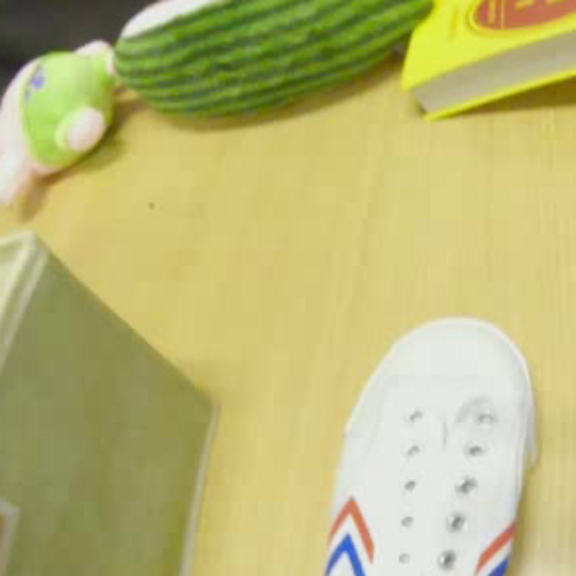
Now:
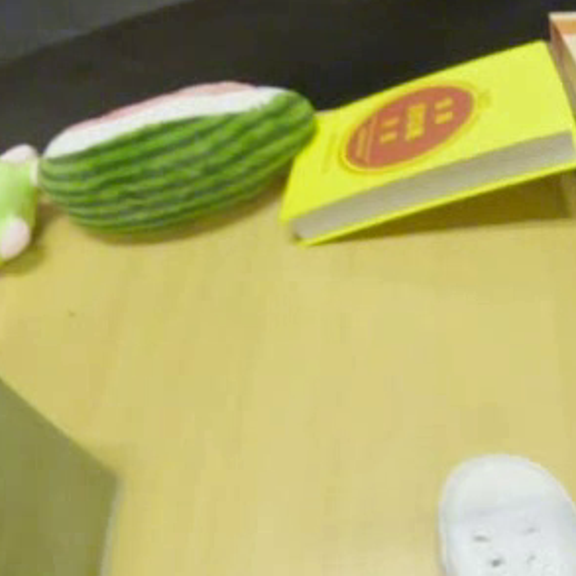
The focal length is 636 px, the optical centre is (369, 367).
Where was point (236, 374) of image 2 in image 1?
[357, 261]
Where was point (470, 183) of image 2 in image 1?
out of view
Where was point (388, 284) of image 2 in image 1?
[537, 160]
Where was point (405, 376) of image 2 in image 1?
[572, 261]
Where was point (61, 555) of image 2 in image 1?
[126, 484]
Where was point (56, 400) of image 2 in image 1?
[131, 301]
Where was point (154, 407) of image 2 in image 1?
[253, 303]
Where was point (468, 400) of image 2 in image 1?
out of view
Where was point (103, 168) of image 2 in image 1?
[189, 39]
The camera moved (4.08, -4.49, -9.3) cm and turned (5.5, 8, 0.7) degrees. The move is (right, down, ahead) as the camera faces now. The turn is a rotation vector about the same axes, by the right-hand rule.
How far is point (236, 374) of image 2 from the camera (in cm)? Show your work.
Same point in image 1: (357, 261)
Lens distortion: too large to triangulate
Depth by eye ≈ 49.3 cm
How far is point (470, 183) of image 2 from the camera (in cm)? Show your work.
Same point in image 1: out of view, so can't triangulate
Depth by eye ≈ 48.3 cm
